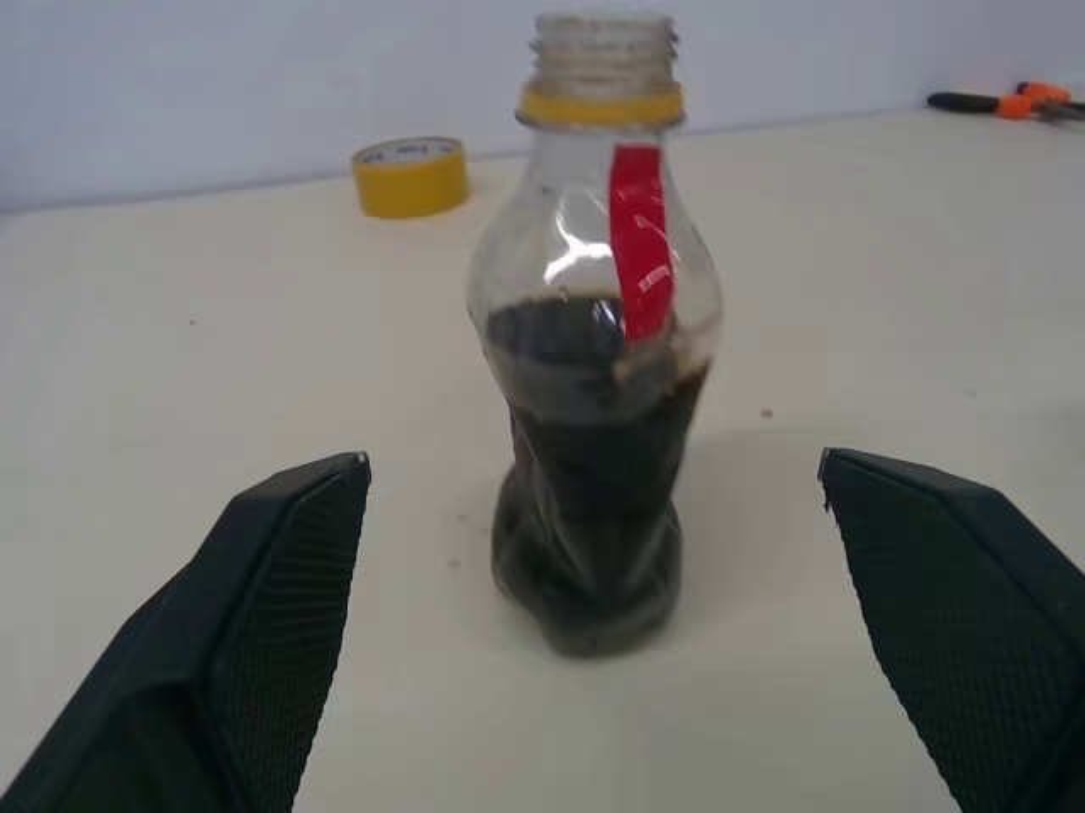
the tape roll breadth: 0.085 m
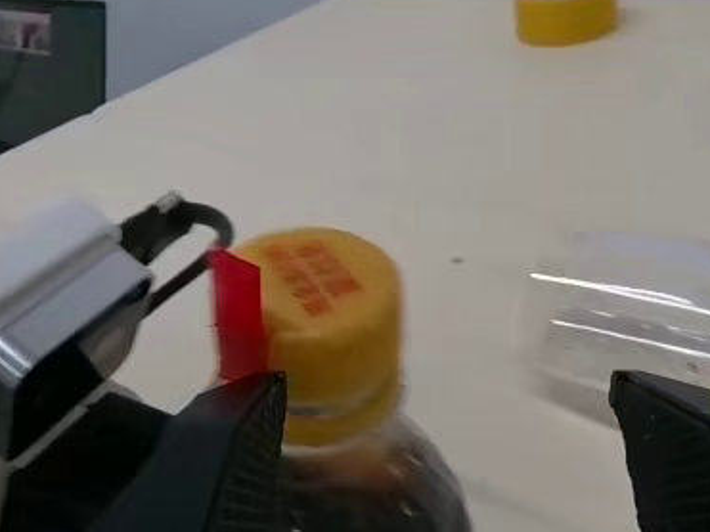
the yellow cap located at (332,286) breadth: 0.021 m
